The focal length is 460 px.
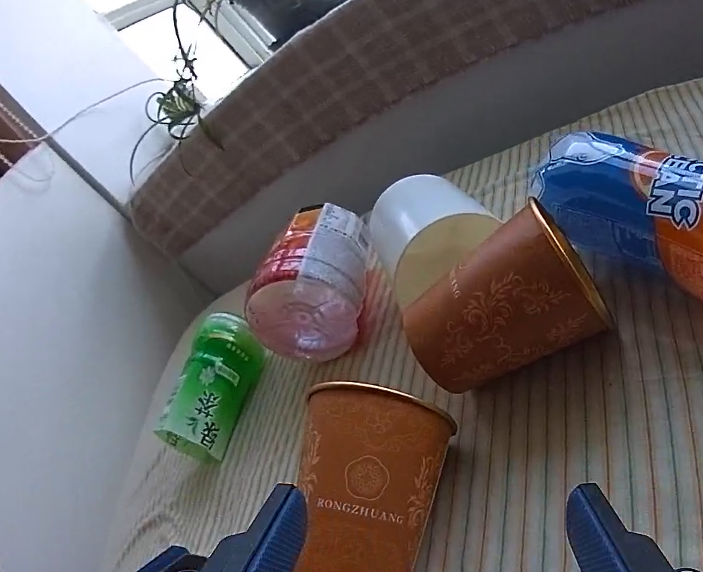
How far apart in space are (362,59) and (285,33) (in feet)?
0.537

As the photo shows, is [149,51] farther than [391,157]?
Yes

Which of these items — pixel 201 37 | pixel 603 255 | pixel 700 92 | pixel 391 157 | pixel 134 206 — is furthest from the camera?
pixel 201 37

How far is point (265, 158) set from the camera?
578mm

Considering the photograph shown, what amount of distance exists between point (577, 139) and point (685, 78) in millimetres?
307

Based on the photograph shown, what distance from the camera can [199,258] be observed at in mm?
731

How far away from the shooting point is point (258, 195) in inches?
24.48

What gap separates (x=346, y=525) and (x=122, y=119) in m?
0.811

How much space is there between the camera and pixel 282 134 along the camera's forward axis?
0.549m

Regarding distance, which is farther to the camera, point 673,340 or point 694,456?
point 673,340

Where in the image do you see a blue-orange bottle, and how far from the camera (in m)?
(663, 221), 0.155 m

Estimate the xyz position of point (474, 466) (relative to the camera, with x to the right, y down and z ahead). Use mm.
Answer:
(56, 83, 197)

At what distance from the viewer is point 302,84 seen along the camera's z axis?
0.499 metres

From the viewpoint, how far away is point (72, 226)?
2.028ft

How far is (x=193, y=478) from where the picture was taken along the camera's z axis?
1.184 ft

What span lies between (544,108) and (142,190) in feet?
1.861

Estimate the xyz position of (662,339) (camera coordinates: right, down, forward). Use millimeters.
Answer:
(137, 19, 171)

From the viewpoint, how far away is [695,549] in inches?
4.18
